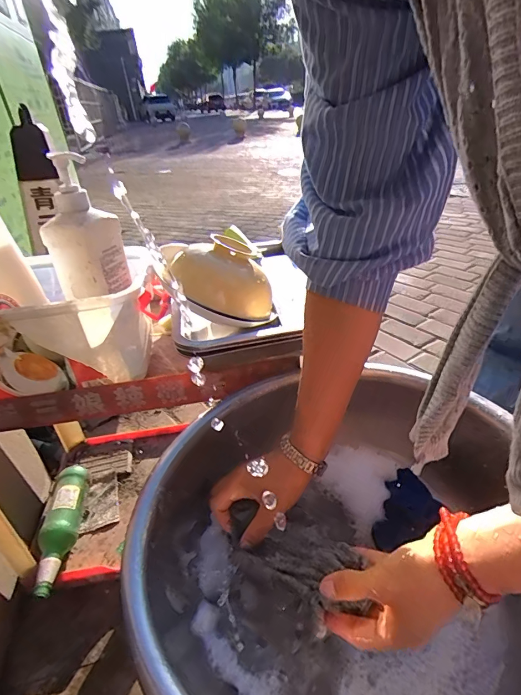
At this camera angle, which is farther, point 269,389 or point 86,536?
point 86,536

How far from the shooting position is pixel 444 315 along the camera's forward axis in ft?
4.800

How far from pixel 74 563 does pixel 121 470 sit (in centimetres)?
21.9

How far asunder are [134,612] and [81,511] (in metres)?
0.615

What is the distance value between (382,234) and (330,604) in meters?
0.296

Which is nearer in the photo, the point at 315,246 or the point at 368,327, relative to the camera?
the point at 315,246

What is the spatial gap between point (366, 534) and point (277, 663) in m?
0.149

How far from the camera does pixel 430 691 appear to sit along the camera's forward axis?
0.320 meters

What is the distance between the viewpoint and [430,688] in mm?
321

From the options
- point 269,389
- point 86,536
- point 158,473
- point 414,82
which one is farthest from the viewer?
point 86,536

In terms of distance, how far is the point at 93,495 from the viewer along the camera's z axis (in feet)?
2.889

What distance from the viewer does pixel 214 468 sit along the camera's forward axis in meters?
0.456

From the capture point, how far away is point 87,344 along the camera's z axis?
1.583ft

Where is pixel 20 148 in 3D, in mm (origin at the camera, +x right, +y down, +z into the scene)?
(-626, -517, 1015)

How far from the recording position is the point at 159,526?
1.252ft

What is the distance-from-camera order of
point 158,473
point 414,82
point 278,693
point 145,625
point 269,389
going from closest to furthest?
point 414,82 < point 145,625 < point 278,693 < point 158,473 < point 269,389

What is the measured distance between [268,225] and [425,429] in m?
2.777

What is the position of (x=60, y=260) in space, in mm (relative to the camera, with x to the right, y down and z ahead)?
(-272, -118, 530)

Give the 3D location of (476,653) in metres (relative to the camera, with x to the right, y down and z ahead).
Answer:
(0.186, 0.263, 0.336)

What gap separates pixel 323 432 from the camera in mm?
395

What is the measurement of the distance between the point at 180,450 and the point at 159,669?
19.9 cm

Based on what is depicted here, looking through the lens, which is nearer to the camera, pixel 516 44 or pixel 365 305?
pixel 516 44

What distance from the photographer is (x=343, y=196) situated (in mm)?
311
